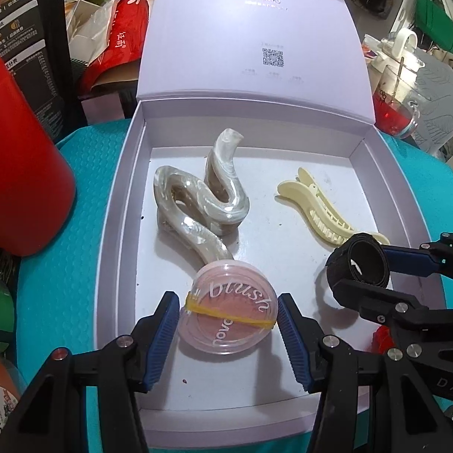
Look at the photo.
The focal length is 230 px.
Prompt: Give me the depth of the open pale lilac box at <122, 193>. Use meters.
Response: From the lens, the open pale lilac box at <122, 193> is about 0.13 meters away.

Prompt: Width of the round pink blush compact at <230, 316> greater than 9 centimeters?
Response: no

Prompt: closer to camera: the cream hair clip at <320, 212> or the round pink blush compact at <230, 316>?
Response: Comparing how far the cream hair clip at <320, 212> and the round pink blush compact at <230, 316> are from the camera, the nearer is the round pink blush compact.

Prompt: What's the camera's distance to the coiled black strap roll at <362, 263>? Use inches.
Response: The z-distance from the camera to the coiled black strap roll at <362, 263> is 5 inches.

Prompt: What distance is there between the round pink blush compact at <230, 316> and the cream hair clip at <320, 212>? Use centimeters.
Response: The Euclidean distance from the round pink blush compact at <230, 316> to the cream hair clip at <320, 212> measures 11 centimeters.

